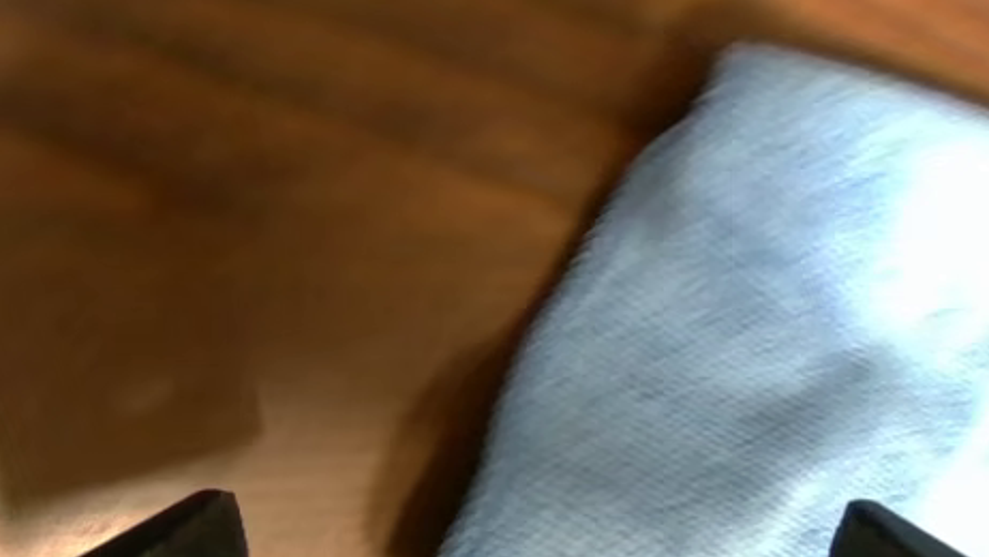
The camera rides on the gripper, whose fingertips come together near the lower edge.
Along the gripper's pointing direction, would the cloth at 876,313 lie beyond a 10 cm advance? No
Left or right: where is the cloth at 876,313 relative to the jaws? Right
